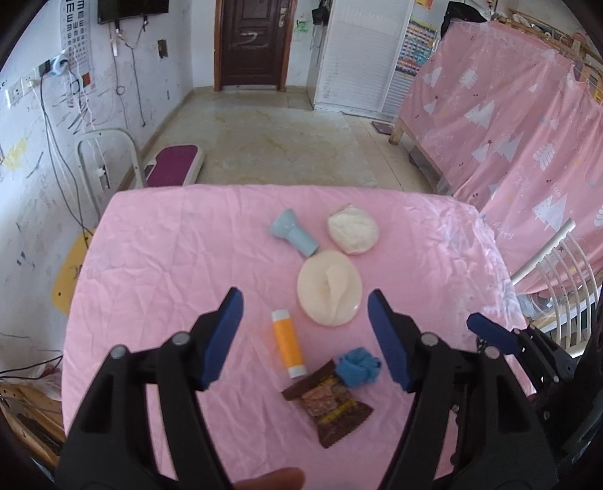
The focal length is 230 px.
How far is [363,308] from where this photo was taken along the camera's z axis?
0.677ft

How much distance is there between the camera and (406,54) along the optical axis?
168.0 centimetres

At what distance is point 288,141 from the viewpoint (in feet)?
5.67

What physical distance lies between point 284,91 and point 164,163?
194.3 centimetres

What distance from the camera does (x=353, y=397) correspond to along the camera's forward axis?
142 millimetres

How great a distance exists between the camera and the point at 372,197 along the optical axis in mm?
292

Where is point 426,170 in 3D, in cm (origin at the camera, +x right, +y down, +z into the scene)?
(94.6, -52.9, 158.3)

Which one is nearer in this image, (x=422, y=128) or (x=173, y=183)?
(x=173, y=183)

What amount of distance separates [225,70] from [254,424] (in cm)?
309.1

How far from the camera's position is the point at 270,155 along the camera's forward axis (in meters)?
1.59

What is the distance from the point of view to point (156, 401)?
12.2cm

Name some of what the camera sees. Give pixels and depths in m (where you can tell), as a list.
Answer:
- pale blue cup (292, 234): 0.224 m
- purple scale (175, 164): 1.213 m
- white metal chair (558, 264)
- pink patterned curtain (509, 132)
- brown snack wrapper (327, 409): 0.133 m
- white crumpled ball (352, 234): 0.227 m

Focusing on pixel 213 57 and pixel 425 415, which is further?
pixel 213 57

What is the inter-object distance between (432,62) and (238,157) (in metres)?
1.75

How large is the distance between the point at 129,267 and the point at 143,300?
4.3 centimetres

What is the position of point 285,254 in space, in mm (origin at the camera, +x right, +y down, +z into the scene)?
(-19, 16, 230)

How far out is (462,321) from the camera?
0.19 metres

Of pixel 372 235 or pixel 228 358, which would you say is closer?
pixel 228 358
